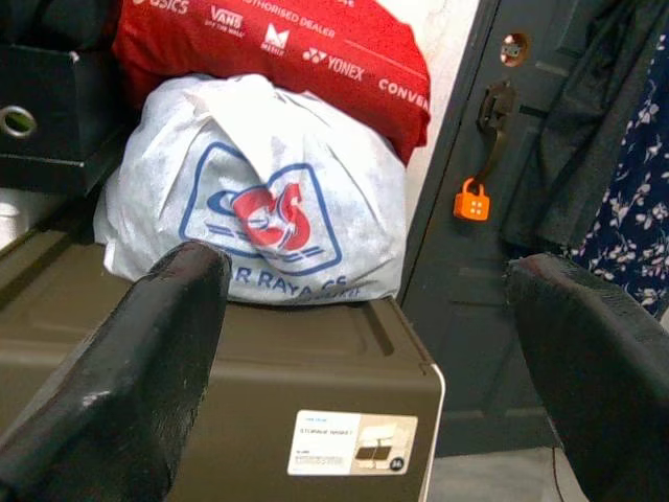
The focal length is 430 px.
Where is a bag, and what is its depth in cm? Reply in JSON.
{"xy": [240, 164], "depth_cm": 39.1}
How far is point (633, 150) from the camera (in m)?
0.89
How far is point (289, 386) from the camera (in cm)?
32.8
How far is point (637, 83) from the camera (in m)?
0.76
